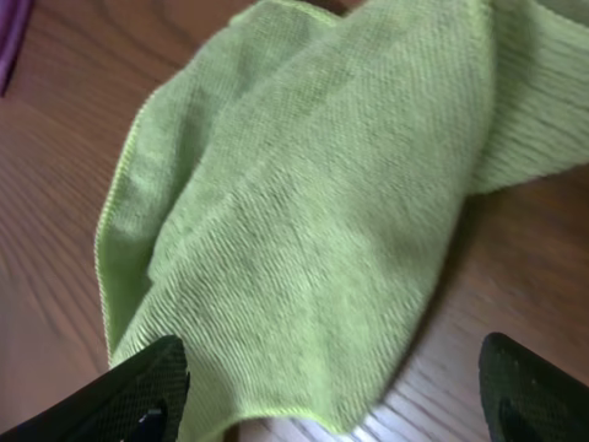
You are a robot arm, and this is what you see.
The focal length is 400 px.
The segment joining the surface at (177, 178) and the surface at (461, 413) has a length of 6.1 in.
Measured point to point, the surface at (292, 273) and the surface at (576, 213) are 3.7 in apart.
The camera depth at the surface at (524, 197) is 4.8 in.
Between the surface at (576, 213) and the surface at (177, 178), the more distant from the lens is the surface at (177, 178).
The estimated distance from the surface at (588, 182) to the surface at (524, 197) is 0.7 in.
The z-distance from the camera to the surface at (588, 182) is 4.4 in.
